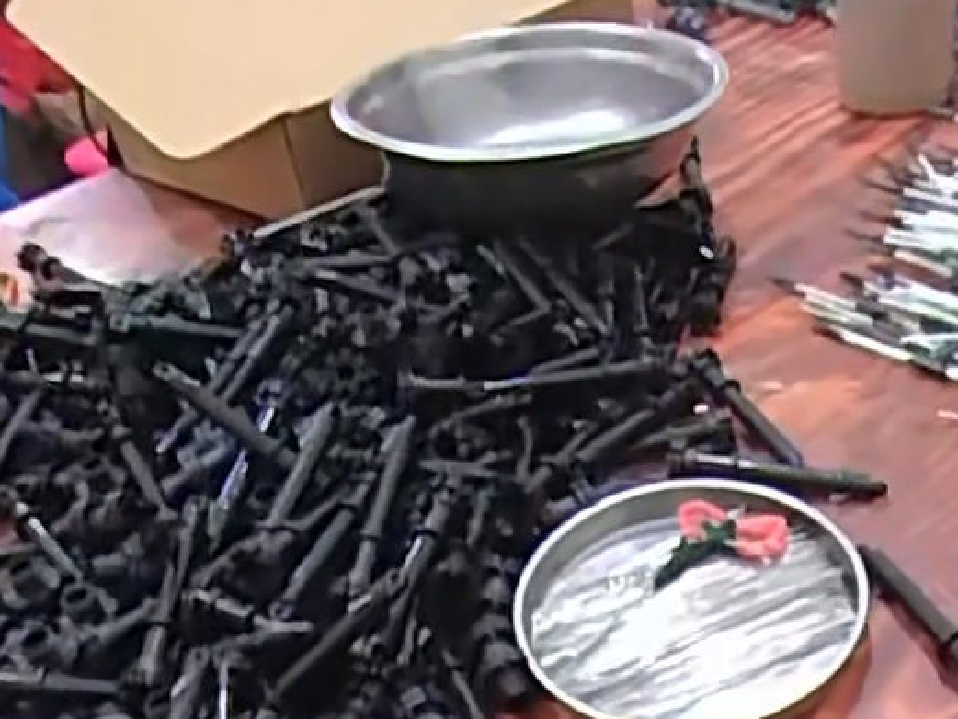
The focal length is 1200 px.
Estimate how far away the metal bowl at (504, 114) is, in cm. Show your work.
Edge pixels: (329, 107), (724, 92)
Real size ≈ 23.8 cm
Apparent size = √((724 - 329)² + (107 - 92)²) = 395 px
Distance from the camera = focal length × real size / apparent size = 1200 × 23.8 / 395 = 72.3 cm
